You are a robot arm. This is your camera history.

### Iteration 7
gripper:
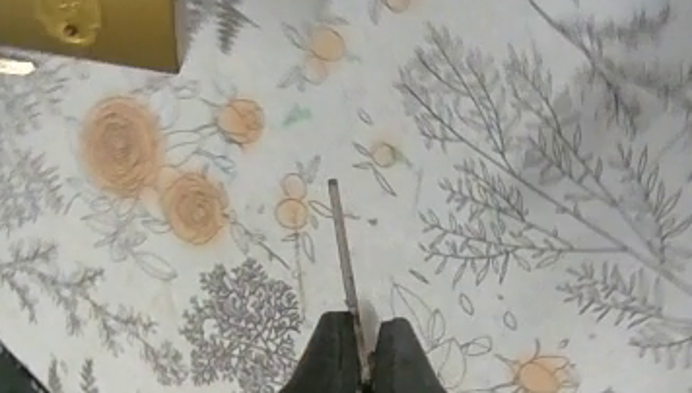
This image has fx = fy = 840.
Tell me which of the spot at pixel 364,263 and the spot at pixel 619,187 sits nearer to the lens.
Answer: The spot at pixel 619,187.
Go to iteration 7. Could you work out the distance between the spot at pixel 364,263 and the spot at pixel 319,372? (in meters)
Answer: 0.18 m.

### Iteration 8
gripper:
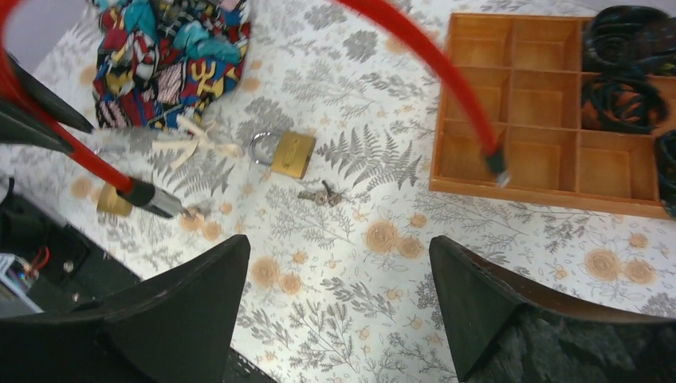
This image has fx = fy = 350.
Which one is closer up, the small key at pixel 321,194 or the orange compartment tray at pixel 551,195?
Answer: The orange compartment tray.

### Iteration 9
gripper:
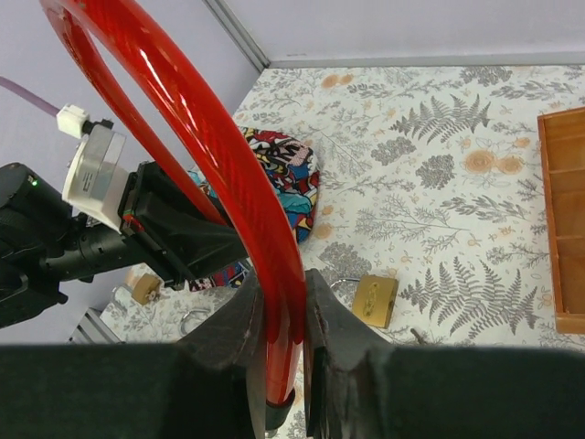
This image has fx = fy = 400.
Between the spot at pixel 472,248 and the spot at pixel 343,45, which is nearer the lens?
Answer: The spot at pixel 472,248.
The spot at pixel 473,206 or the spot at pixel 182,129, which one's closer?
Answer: The spot at pixel 182,129.
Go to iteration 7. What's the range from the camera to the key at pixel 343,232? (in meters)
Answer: 0.30 m.
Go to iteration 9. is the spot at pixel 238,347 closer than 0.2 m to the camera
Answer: Yes.

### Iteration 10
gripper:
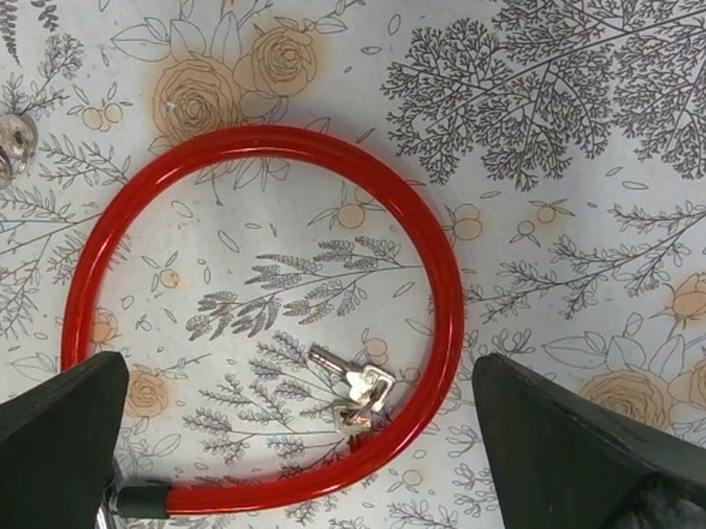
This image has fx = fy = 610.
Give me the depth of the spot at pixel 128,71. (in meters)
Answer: 0.25 m.
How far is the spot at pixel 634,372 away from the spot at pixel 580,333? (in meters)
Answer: 0.03 m.
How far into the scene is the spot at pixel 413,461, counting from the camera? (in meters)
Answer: 0.29 m.

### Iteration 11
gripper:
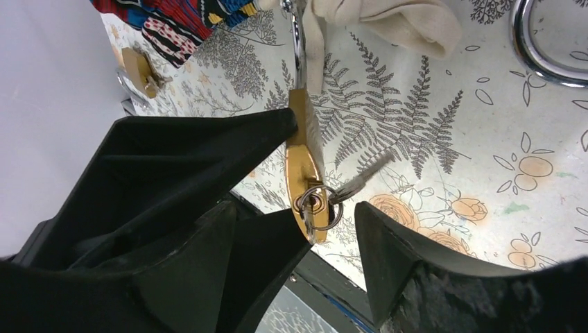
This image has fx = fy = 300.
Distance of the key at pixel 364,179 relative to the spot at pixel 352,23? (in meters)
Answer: 0.10 m.
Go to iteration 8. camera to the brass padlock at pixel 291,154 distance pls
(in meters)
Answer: 0.51 m.
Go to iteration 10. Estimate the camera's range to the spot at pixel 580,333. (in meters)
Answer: 0.26 m.
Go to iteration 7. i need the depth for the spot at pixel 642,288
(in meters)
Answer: 0.25 m.
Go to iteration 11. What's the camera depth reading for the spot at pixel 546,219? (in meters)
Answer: 0.15 m.
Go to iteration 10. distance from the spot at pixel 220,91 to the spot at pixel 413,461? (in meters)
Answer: 0.19 m.
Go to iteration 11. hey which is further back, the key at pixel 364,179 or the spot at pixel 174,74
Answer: The spot at pixel 174,74.
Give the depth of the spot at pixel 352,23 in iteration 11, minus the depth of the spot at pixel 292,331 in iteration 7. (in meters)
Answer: -0.15 m.
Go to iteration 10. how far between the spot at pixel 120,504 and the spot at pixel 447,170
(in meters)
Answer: 0.23 m.
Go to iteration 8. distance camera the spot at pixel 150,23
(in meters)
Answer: 0.52 m.
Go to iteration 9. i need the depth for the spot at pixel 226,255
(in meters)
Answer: 0.36 m.
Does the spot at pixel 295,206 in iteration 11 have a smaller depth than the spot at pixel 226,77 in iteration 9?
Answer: Yes.
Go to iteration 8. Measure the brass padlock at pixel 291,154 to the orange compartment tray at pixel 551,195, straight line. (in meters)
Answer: 0.35 m.
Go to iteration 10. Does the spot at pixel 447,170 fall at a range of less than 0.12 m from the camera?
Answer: No.
